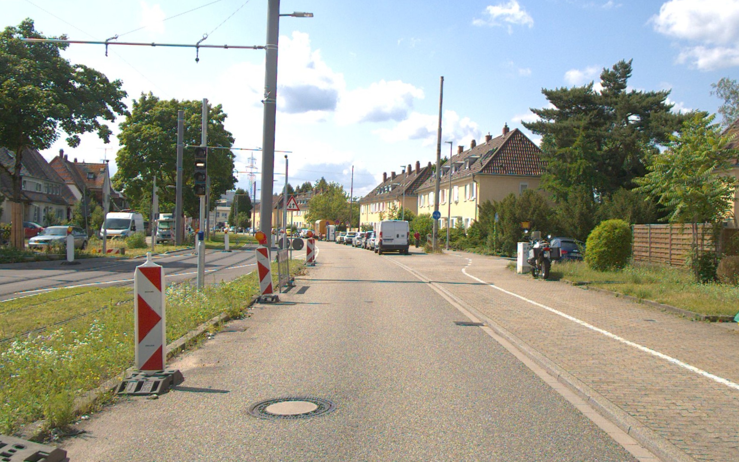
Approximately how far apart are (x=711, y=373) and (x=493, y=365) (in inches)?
93.3

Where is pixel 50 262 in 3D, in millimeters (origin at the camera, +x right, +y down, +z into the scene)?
(-13387, 1248, 29358)

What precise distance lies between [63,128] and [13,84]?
6592mm

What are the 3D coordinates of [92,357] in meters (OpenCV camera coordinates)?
(-3.27, 1.42, 8.25)

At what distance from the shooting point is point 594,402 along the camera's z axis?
645cm

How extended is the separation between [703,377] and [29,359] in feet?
23.0

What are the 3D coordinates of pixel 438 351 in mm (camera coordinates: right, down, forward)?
(906, 1496, 9050)

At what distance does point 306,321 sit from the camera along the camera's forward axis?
472 inches

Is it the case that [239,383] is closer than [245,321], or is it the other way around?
[239,383]

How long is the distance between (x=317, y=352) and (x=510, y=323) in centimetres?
405

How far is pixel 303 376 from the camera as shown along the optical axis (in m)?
7.37

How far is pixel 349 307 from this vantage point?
14260 mm

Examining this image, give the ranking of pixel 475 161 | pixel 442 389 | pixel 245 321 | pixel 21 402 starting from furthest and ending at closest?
pixel 475 161
pixel 245 321
pixel 442 389
pixel 21 402

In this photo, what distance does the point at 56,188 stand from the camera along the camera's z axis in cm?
7672

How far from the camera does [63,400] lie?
5.46 metres

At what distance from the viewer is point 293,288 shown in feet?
63.7

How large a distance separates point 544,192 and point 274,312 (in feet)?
157

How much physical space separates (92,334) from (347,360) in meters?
4.13

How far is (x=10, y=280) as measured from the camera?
20822 mm

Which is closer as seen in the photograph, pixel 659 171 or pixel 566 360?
pixel 566 360

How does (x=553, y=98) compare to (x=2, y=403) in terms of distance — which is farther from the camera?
(x=553, y=98)

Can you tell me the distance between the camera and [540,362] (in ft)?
27.2

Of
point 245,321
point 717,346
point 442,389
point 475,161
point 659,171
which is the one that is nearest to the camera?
point 442,389
